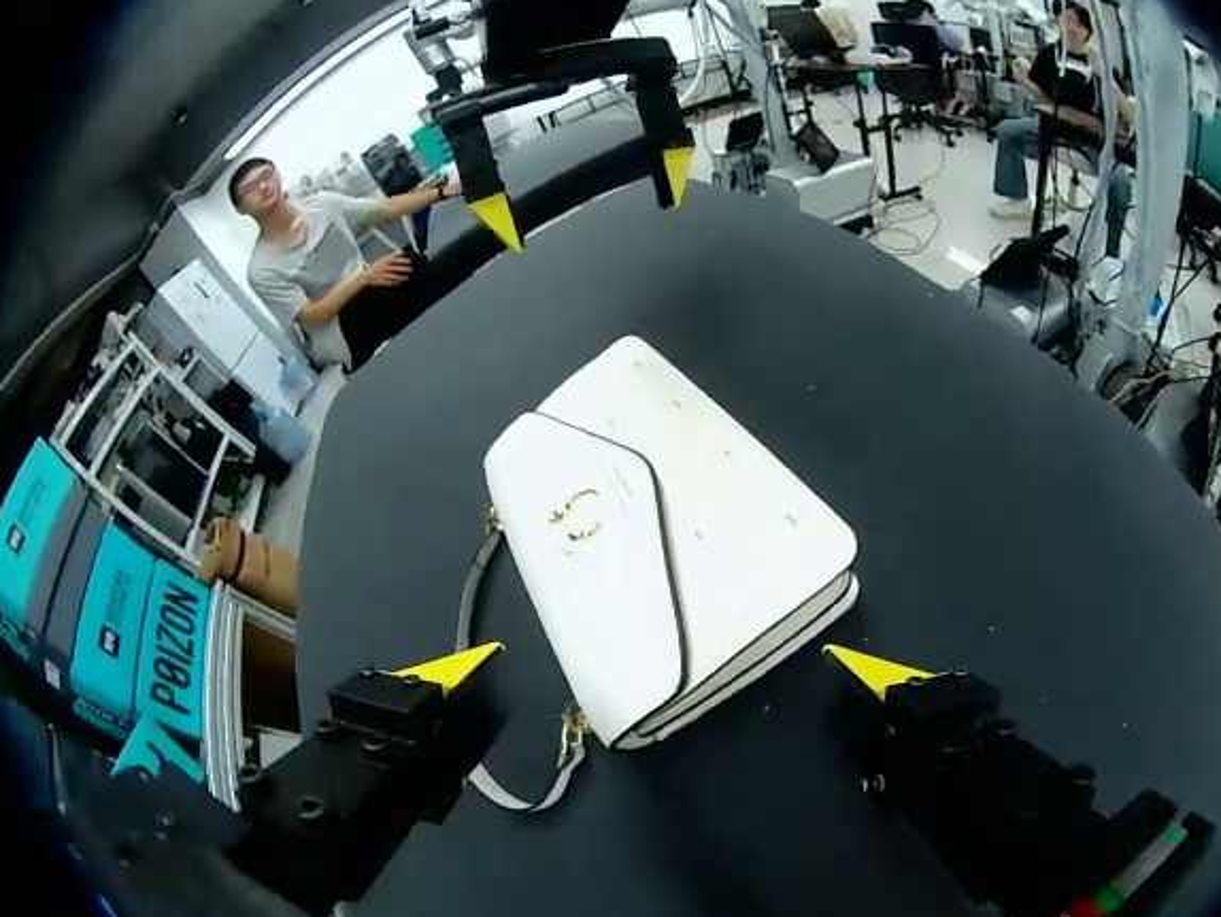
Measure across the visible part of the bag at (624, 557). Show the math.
Actual size ≈ 12.9 cm
Edge pixels: (541, 622), (767, 449)
Size in the image = √((767 − 541)² + (622 − 449)²) = 285 px
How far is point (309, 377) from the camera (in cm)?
308.3
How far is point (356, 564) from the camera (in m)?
0.355
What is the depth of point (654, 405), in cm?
23.0
